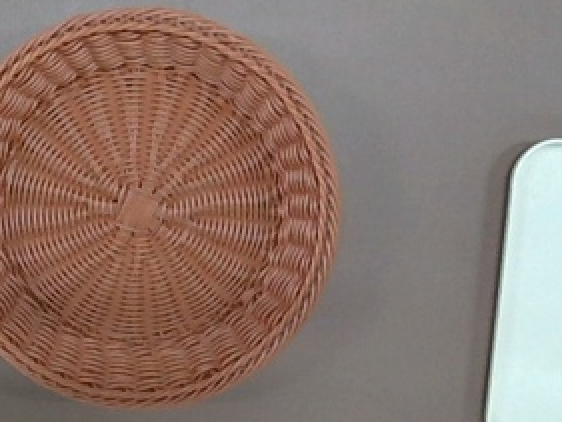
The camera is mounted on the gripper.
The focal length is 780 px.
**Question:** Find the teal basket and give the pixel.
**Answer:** I don't see a teal basket.

**Question:** Could you estimate how far the reddish-brown wicker basket at (137, 203) is from the camera?
**Answer:** The distance from the camera to the reddish-brown wicker basket at (137, 203) is 593 mm.

**Question:** how far away is pixel (297, 245) from the camera in this shot
**Answer:** Pixel (297, 245) lies at roughly 597 mm from the camera.

**Question:** Quick one: depth of pixel (35, 87)?
**Answer:** From the lens, pixel (35, 87) is about 554 mm away.

